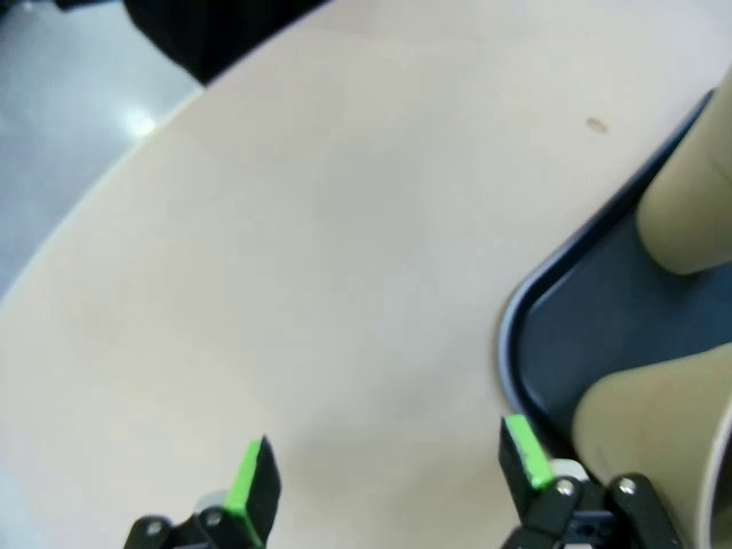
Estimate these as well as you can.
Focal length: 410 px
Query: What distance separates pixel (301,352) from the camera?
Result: 25.5 centimetres.
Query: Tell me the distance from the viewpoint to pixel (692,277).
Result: 21.4 centimetres.
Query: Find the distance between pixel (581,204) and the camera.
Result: 24.0 centimetres.
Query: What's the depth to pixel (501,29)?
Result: 27.4 centimetres.
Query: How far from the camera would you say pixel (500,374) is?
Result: 23.1 centimetres.
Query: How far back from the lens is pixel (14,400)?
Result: 29.8 centimetres.
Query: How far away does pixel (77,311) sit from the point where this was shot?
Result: 29.6 centimetres.
